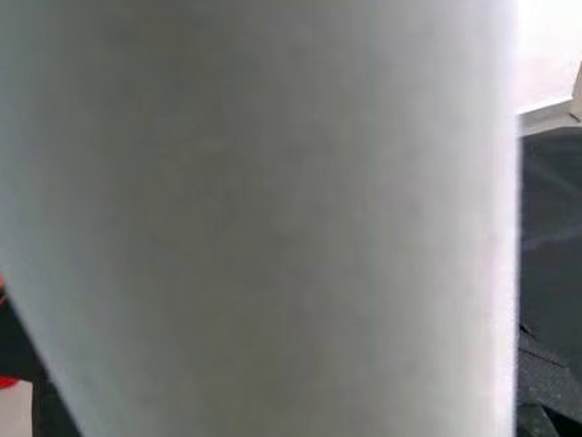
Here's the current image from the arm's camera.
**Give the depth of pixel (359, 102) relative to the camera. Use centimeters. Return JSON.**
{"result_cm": 4.4}

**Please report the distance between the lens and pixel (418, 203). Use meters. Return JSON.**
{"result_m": 0.048}

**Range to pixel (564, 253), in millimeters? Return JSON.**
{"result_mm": 393}

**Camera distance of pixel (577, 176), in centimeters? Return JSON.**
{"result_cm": 49.3}

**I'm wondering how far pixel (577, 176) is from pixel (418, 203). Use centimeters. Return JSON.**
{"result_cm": 50.9}

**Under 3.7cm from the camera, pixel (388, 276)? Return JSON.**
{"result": false}

